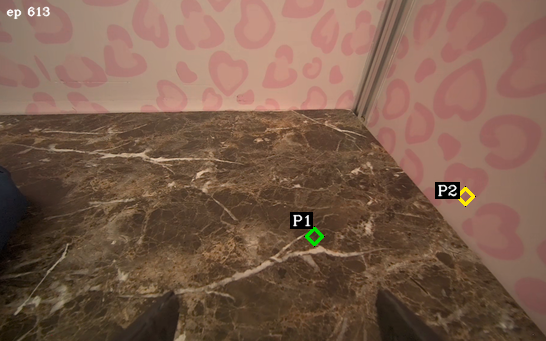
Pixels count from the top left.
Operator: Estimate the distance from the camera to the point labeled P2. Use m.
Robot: 0.281 m
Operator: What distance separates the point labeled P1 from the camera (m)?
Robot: 0.218 m
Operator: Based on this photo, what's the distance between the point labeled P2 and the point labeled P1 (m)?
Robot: 0.235 m
